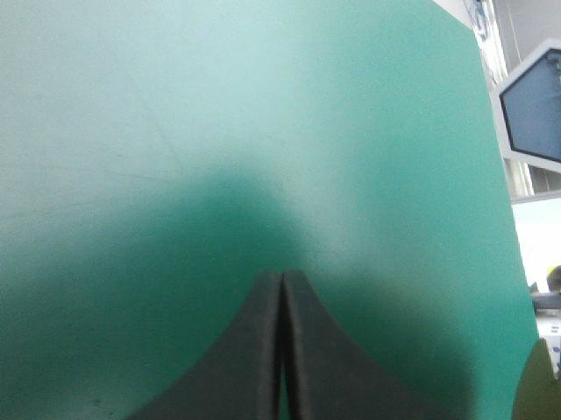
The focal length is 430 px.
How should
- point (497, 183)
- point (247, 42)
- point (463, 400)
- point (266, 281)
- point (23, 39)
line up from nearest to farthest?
point (266, 281) → point (23, 39) → point (247, 42) → point (463, 400) → point (497, 183)

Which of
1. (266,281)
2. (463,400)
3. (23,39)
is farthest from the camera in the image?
(463,400)

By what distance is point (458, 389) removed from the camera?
1.643 feet

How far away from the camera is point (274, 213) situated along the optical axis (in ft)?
1.132

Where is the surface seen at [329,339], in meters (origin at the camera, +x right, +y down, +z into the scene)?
(0.010, 0.028, 0.082)

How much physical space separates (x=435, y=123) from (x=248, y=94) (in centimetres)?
35.6

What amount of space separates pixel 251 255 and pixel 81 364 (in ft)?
0.433

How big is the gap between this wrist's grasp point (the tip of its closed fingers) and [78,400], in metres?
0.158

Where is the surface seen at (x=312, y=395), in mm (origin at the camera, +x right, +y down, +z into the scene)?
(5, 30, 64)

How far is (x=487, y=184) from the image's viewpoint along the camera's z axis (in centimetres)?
71.4

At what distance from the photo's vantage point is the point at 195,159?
30.0 centimetres

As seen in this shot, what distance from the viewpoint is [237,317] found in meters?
0.089

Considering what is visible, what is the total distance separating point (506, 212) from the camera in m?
0.751

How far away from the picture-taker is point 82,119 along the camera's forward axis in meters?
0.248

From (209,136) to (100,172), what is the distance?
0.087m

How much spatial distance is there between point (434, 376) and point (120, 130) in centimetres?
41.1

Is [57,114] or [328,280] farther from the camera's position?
[328,280]

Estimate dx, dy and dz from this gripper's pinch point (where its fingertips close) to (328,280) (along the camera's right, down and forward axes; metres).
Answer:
(0.043, 0.048, 0.257)

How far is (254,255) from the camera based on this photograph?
32.1 centimetres

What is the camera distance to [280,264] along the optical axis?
0.338 meters

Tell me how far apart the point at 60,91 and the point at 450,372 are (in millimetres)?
485

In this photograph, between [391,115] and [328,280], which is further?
[391,115]

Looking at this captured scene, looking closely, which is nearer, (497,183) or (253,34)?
(253,34)

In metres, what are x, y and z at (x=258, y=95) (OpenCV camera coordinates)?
(-0.016, -0.077, 0.359)

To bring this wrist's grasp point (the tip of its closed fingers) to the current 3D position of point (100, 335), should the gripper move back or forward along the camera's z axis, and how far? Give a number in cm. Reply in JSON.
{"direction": "forward", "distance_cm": 11.2}

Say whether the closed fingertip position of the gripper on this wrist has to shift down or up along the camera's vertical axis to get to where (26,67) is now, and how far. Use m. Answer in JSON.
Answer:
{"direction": "up", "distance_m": 0.096}
